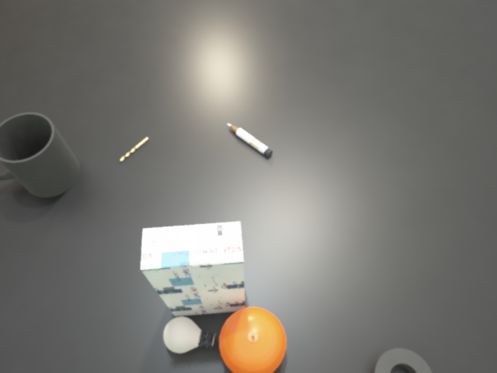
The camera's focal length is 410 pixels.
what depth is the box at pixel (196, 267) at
343 millimetres
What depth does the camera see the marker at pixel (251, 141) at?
605 millimetres
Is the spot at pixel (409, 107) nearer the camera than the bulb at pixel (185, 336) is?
No
